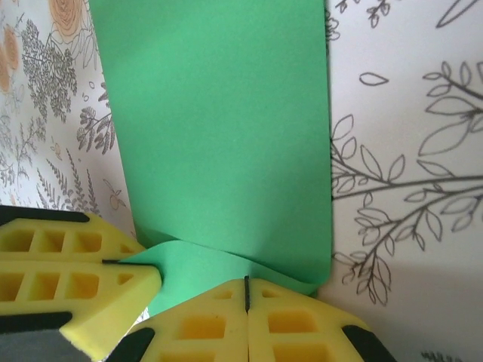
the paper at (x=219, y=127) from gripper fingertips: 5 centimetres.
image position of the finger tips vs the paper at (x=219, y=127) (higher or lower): Lower.
